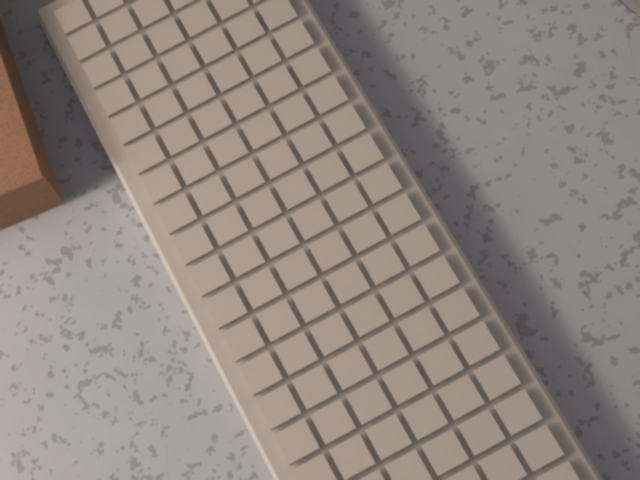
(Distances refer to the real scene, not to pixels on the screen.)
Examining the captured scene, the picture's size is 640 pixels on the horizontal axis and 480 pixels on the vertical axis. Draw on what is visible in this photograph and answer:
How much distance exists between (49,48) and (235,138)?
13.0cm

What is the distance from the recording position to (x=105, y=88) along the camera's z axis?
76.2cm

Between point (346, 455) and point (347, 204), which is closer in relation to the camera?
point (346, 455)

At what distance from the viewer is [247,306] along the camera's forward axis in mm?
708

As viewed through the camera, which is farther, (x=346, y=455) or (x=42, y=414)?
(x=42, y=414)

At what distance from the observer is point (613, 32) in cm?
75.1

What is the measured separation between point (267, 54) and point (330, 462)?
21.6 centimetres

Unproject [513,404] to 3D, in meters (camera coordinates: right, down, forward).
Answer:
(0.088, 0.075, 0.668)

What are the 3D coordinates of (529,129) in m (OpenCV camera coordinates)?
(0.105, -0.056, 0.737)

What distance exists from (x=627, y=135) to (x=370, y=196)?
0.433ft

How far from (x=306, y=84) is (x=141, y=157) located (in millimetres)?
92

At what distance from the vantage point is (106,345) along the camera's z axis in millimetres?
726

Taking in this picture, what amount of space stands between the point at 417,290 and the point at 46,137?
0.22 metres

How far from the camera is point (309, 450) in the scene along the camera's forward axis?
0.67 m

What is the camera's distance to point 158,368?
718mm

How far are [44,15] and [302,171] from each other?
0.17 metres

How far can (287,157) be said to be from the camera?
0.73 metres

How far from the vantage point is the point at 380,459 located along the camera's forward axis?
0.67 metres

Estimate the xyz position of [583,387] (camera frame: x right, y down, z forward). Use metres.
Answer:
(0.123, 0.069, 0.684)

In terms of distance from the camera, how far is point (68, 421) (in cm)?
71.4
